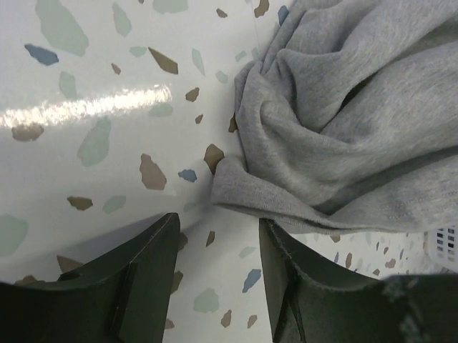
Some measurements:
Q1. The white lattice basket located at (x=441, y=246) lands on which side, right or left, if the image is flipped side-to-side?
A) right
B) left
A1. B)

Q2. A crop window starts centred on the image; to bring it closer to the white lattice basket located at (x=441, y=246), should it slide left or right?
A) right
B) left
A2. A)

